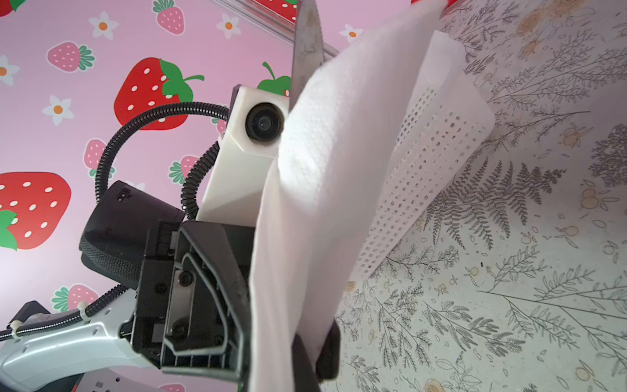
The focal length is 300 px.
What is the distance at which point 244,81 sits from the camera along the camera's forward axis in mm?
758

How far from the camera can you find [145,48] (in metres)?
0.671

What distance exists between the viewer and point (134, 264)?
0.675 ft

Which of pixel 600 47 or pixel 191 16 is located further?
pixel 191 16

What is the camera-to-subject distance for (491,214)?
332 millimetres

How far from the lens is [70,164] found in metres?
0.620

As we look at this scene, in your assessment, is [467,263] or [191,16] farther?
[191,16]

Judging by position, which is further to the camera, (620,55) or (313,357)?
(620,55)

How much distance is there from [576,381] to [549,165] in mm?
164

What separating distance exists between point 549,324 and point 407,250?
178mm

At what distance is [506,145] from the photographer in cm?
34.4

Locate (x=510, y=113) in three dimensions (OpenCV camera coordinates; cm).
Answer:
(21.7, -8.7, 35.4)

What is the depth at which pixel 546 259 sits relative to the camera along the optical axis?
27.3cm

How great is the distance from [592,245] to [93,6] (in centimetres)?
94.2

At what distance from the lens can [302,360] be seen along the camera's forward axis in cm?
7.8

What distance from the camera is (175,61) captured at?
2.283 ft

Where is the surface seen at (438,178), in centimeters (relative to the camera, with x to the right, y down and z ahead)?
(15.0, -2.1, 38.2)

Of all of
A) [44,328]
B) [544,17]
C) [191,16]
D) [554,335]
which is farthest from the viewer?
[191,16]

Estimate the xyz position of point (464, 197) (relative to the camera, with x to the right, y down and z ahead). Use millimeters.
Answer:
(174, 1, 369)

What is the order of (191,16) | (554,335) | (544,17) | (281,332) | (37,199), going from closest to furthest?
(281,332) → (554,335) → (544,17) → (37,199) → (191,16)

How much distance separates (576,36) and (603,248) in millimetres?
204

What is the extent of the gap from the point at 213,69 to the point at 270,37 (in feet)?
0.591

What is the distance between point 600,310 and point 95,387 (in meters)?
0.522
